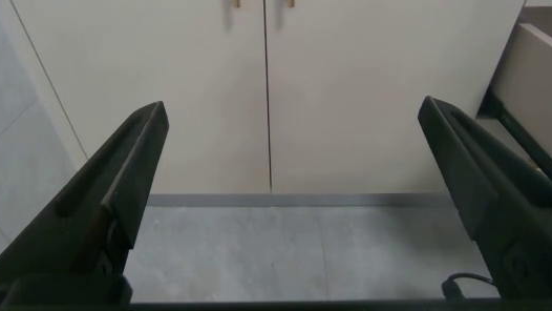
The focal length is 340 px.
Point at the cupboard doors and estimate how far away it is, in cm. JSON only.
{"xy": [354, 49], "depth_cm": 57.5}
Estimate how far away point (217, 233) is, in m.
0.840
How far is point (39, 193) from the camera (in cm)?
64.6
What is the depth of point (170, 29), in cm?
55.7
